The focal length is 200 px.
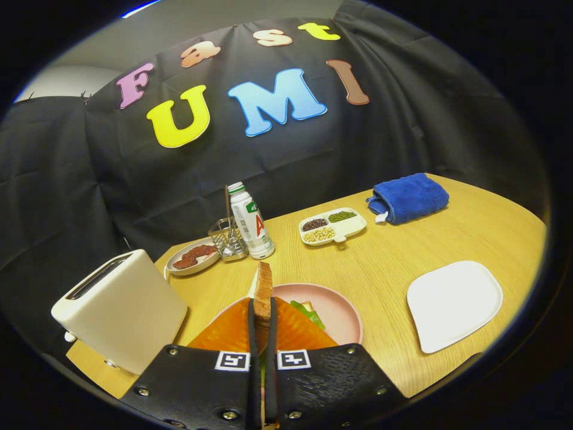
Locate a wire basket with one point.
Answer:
[227, 239]

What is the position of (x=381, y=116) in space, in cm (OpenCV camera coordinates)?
(43.5, -49.9, 69.1)

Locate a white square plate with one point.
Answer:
(453, 304)

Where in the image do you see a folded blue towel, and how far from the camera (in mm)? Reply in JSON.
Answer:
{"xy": [407, 199], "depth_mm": 395}

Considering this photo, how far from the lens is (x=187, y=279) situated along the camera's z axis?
43.1cm

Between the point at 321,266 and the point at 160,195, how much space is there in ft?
2.535

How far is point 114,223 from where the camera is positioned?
29.67 inches

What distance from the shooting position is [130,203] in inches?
29.13

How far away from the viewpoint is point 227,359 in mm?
57

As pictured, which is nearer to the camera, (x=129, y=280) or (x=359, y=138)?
(x=129, y=280)

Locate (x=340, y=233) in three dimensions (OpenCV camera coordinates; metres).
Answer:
(0.123, 0.046, 0.430)

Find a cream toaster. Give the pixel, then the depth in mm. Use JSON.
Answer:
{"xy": [123, 307], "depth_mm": 159}

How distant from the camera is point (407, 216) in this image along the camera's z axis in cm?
38.7

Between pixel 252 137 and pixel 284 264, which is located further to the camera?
pixel 252 137

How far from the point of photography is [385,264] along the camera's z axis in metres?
0.304

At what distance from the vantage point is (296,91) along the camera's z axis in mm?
658

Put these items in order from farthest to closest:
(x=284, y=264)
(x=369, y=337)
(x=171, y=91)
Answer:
(x=171, y=91), (x=284, y=264), (x=369, y=337)

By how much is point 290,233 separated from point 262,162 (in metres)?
0.366

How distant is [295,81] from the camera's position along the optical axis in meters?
0.645

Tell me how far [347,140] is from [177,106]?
0.765 metres

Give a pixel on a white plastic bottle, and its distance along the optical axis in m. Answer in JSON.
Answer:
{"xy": [251, 221], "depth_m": 0.427}

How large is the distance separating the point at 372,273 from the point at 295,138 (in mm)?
625

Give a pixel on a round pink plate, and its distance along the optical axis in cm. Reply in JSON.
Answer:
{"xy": [338, 310], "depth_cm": 23.3}
